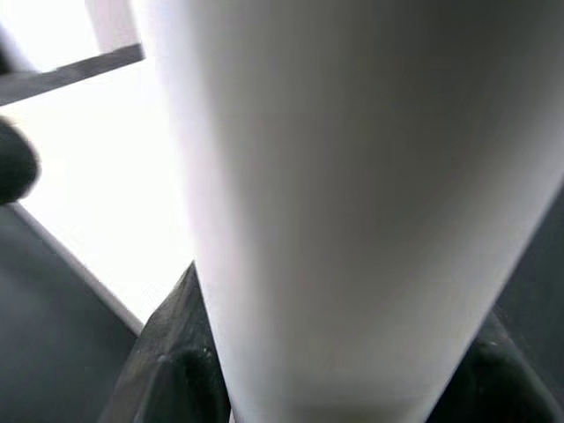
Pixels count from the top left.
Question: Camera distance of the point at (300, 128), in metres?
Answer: 0.039 m

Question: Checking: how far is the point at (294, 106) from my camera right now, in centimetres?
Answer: 3.7 cm

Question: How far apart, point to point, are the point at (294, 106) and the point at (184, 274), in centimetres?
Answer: 4.7 cm

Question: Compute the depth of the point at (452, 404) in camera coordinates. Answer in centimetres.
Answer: 6.0 cm

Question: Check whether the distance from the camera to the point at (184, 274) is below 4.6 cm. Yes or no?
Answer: no

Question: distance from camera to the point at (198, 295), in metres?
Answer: 0.063 m

